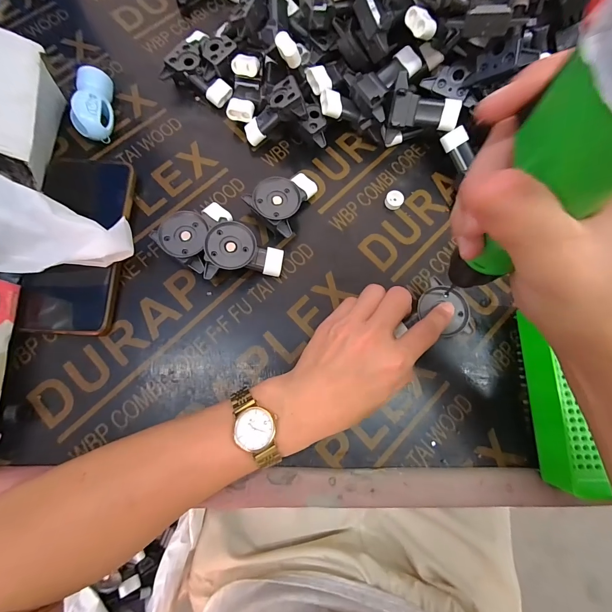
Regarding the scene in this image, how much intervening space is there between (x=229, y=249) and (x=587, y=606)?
149.4cm

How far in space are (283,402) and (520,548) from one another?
1372mm

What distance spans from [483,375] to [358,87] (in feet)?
0.962

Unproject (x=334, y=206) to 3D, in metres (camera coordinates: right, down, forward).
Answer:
(0.029, -0.100, 0.311)

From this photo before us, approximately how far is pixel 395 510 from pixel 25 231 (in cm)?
51.4

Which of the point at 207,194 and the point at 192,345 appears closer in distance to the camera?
the point at 192,345

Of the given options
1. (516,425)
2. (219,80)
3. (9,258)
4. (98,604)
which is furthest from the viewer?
(98,604)

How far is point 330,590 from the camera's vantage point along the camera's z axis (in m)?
0.331

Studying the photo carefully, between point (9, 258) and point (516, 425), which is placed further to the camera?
point (516, 425)

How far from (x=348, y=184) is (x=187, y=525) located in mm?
452

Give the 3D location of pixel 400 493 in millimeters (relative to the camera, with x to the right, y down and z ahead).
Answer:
(75, 147, 244)

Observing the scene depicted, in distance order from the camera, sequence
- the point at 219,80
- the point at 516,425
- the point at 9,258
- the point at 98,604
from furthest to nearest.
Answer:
1. the point at 98,604
2. the point at 219,80
3. the point at 516,425
4. the point at 9,258

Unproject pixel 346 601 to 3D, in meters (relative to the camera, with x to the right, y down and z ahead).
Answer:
(0.042, 0.308, 0.323)

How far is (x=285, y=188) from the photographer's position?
0.282m

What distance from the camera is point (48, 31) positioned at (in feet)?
1.125

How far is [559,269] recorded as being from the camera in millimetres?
115

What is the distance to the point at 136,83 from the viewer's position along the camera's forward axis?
0.334m

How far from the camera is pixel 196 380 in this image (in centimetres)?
26.3

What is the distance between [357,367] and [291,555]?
0.307 m

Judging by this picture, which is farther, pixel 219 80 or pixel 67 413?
pixel 219 80

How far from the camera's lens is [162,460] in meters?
0.200

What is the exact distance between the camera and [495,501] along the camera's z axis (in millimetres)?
243

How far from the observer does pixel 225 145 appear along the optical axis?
325mm
